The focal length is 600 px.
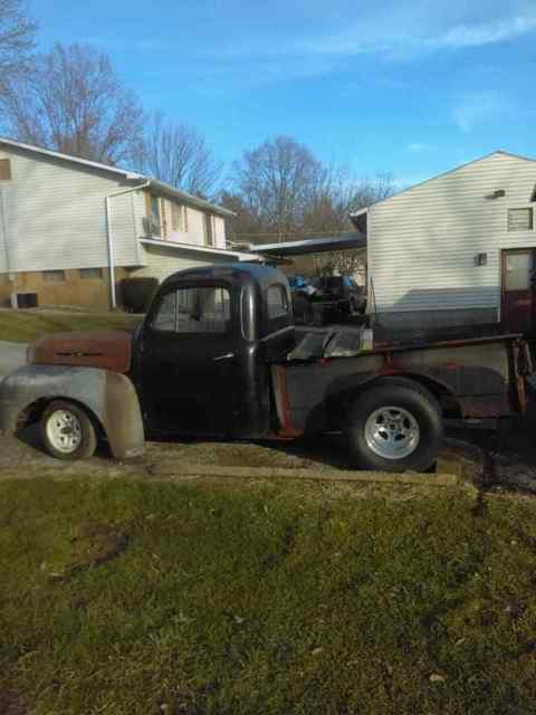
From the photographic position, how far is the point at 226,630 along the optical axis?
122 inches

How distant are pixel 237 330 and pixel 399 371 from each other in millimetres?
1478

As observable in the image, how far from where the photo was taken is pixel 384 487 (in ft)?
15.9

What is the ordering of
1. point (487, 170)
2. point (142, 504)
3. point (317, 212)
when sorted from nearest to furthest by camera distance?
point (142, 504), point (487, 170), point (317, 212)

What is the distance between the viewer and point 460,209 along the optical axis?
62.0 ft

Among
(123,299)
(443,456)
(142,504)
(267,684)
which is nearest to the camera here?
(267,684)

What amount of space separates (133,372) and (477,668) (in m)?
4.04

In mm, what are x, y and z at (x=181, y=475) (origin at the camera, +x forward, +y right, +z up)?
(5418, -776, -1057)

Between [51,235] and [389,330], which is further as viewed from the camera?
[51,235]

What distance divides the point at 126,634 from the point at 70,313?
21.0 m

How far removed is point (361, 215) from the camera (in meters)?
21.0

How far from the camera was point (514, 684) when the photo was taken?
261cm

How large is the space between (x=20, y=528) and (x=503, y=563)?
332 cm

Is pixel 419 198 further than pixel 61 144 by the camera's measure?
No

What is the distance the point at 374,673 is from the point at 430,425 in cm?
259

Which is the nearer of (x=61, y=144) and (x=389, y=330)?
(x=389, y=330)

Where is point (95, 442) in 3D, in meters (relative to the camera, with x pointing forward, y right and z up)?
(5.95, -1.70, -0.84)

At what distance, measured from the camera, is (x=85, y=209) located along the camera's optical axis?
2561 cm

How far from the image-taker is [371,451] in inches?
206

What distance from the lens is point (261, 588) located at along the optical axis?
346 cm

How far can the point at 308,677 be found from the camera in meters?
2.71

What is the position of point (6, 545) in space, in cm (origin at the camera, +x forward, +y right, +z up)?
(417, -181, -130)

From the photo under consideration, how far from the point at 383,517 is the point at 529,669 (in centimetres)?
167
